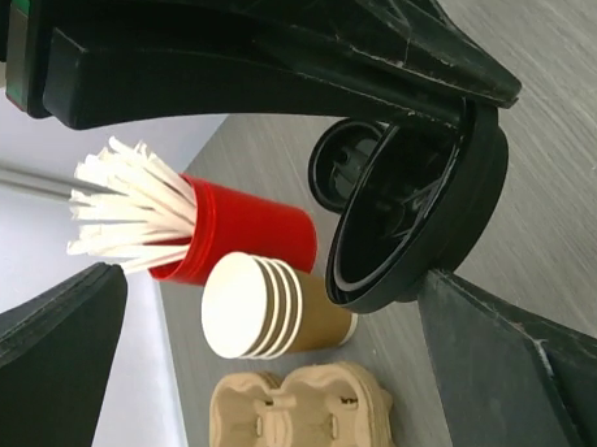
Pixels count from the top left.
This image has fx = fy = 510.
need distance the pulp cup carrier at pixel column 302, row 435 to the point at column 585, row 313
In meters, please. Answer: Around 0.25 m.
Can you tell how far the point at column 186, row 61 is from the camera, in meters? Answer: It's about 0.12 m away.
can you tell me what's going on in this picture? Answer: a black gripper is holding a round black item above a grey surface with a red cup of white sticks, a stack of paper cups and a tan molded carrier on it.
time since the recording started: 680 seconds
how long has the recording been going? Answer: 680 seconds
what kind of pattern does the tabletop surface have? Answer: it has a fine, streaky grain, a bit like grey wood.
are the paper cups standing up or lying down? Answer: lying on their side, stacked together
